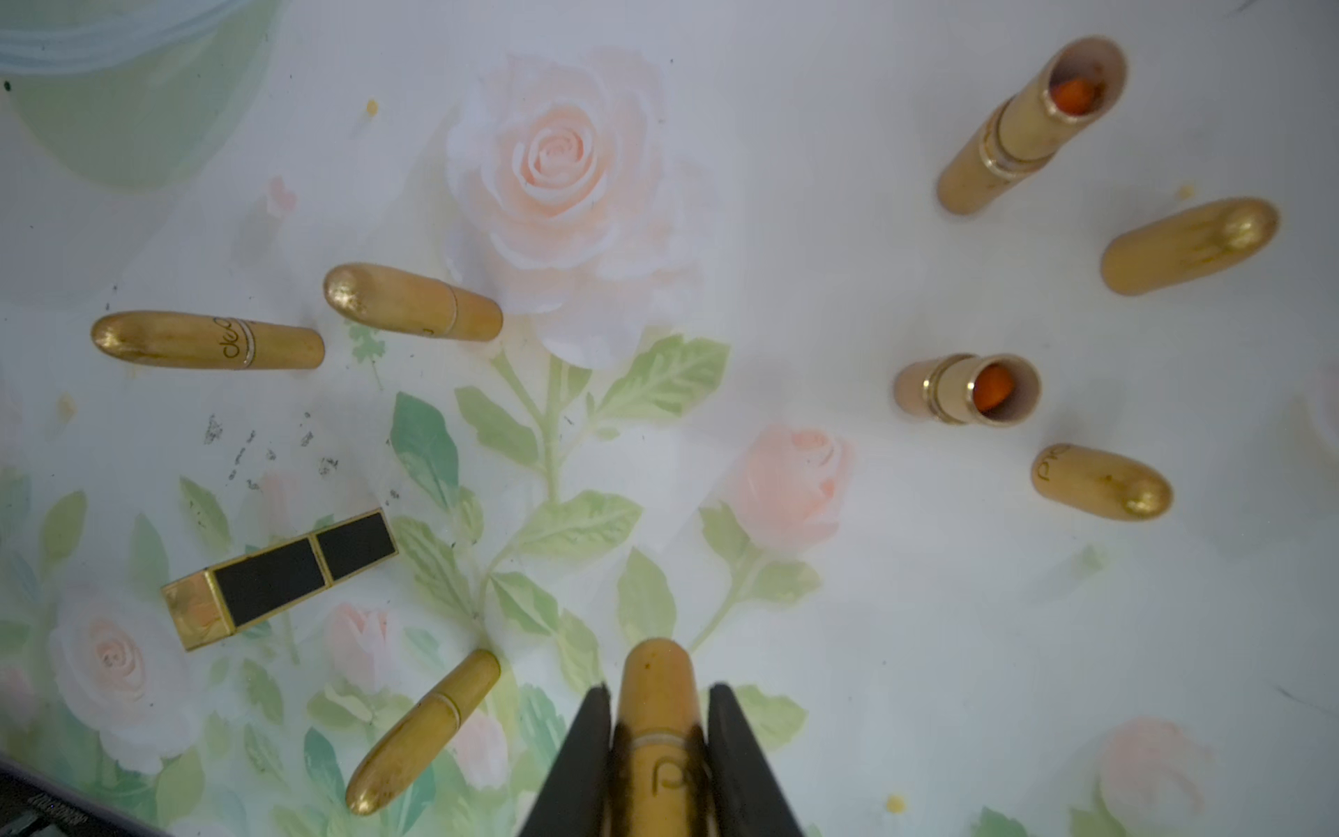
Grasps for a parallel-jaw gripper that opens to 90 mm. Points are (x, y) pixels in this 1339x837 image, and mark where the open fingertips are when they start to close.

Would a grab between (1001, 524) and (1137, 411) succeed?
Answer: Yes

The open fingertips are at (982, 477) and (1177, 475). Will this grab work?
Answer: Yes

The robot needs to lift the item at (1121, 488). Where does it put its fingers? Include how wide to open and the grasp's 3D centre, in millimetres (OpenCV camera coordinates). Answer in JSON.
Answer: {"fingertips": [[1045, 534], [1099, 413]], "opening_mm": 41, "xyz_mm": [138, 11, 156]}

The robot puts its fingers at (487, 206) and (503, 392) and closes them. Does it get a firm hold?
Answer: No

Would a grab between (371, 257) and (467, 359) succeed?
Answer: Yes

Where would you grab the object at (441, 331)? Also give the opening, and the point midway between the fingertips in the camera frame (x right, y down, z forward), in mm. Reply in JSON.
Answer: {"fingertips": [[416, 366], [426, 243]], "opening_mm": 39, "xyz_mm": [-82, -42, 162]}

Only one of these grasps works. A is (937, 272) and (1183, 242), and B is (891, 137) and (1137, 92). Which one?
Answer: B

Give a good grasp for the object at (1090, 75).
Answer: [[960, 91], [1056, 208]]

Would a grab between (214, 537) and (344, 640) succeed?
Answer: Yes

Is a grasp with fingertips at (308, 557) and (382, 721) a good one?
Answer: No

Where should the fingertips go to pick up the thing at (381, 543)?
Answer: [[259, 501], [305, 647]]

